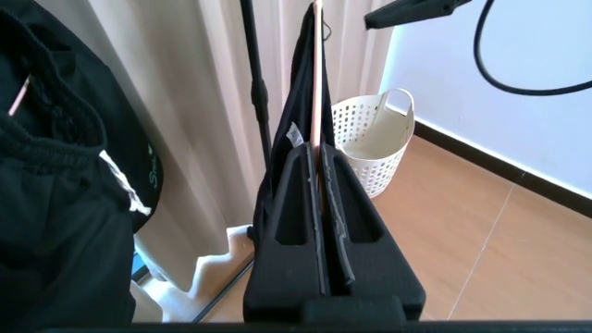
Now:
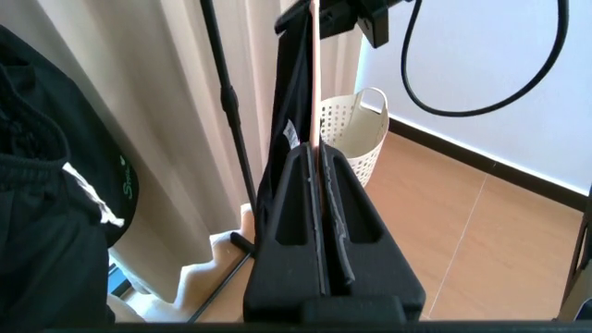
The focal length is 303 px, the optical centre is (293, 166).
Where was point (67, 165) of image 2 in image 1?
[103, 152]
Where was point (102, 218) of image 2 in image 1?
[131, 206]
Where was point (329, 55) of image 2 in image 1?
[357, 53]
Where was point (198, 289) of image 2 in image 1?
[213, 280]
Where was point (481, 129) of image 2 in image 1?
[511, 138]
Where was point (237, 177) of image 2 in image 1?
[257, 171]
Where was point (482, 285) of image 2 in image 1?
[503, 299]
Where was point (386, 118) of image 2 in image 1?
[411, 121]
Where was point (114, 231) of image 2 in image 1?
[140, 219]
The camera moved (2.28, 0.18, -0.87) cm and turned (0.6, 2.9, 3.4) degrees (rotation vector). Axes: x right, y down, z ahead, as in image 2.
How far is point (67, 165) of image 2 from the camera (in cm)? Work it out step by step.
Same point in image 1: (103, 152)
Lens distortion: small
With the camera's turn undone = (103, 152) rotated by (-0.6, -2.9, -3.4) degrees = (81, 167)
Disparity in x = 81 - 67 = 14 px
Pixels from centre = 81 - 293 = -212 px
Depth = (focal length * move right - pixels from centre * move ahead) / disparity = (303 * 2.28 - (-212) * (-0.87)) / 14 = (690.84 - 184.44) / 14 = 506.4 / 14 = 36.2 cm
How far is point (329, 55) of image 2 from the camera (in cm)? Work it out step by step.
Same point in image 1: (357, 53)
Lens distortion: small
With the camera's turn undone = (357, 53) rotated by (-0.6, -2.9, -3.4) degrees = (334, 54)
Disparity in x = 334 - 329 = 5 px, too small to triangulate
Depth ≈ 129.2 cm
